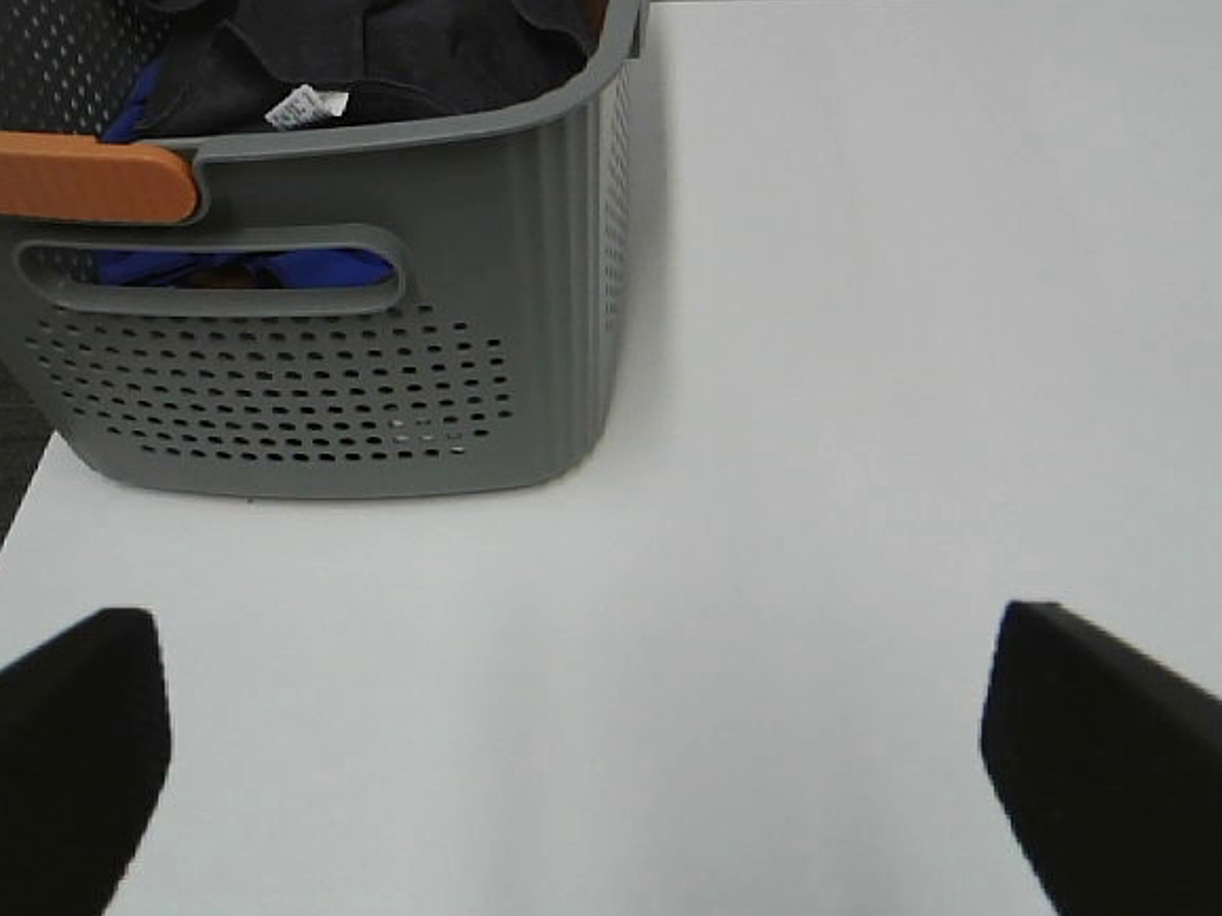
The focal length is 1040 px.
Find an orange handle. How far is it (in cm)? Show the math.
Pixel: (47, 172)
Edge pixels: (49, 221), (55, 134)
Size in the image = sqrt((55 - 49)^2 + (221 - 134)^2) = 87 px
True size ≈ 2.6 cm
Distance from the camera = focal length * true size / size in the image = 1040 * 2.6 / 87 = 31.1 cm
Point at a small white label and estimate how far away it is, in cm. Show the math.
Pixel: (302, 106)
Edge pixels: (267, 112), (346, 98)
Size in the image = sqrt((346 - 267)^2 + (112 - 98)^2) = 80 px
True size ≈ 3.5 cm
Distance from the camera = focal length * true size / size in the image = 1040 * 3.5 / 80 = 45.5 cm
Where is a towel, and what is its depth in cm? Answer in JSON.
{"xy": [374, 30], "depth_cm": 51.3}
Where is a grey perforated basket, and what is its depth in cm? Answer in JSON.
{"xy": [330, 368], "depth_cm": 36.4}
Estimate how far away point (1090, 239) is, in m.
0.523
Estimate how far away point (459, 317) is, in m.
0.348
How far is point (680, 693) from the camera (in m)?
0.375
